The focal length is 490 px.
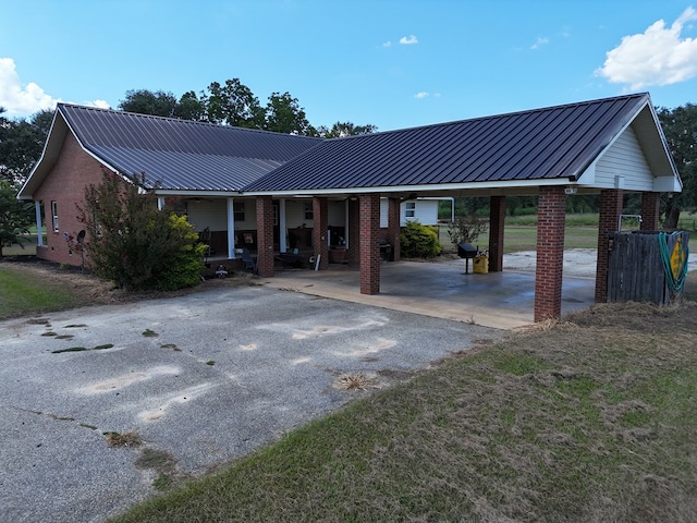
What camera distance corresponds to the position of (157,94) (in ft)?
141

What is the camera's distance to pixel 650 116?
10258 mm

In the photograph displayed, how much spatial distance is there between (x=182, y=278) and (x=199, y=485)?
10.0 meters

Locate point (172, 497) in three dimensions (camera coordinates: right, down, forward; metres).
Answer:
(-1.26, 1.68, 3.48)

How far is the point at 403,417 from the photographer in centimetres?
476

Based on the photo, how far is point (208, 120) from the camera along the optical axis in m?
46.0

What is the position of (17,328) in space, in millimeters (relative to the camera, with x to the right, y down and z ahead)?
(-6141, 1244, 9047)

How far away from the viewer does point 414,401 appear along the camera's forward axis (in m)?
5.18

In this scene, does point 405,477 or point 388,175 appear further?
point 388,175

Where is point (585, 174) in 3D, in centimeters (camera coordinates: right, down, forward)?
(408, -149, 839)

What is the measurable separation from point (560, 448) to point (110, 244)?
10.9 meters

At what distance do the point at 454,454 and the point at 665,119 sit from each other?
50178 millimetres

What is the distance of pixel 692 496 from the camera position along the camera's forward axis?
353cm

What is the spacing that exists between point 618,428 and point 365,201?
867 centimetres

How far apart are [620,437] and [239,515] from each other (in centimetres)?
337

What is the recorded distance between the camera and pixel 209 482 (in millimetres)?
3674

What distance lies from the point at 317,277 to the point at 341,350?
8404mm

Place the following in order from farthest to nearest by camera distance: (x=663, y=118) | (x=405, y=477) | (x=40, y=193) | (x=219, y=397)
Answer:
(x=663, y=118), (x=40, y=193), (x=219, y=397), (x=405, y=477)

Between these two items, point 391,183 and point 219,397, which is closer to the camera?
point 219,397

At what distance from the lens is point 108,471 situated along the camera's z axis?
13.0 feet

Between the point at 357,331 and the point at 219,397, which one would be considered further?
the point at 357,331

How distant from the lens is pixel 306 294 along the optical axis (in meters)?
12.6

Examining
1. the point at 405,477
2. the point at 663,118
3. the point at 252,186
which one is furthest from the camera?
the point at 663,118
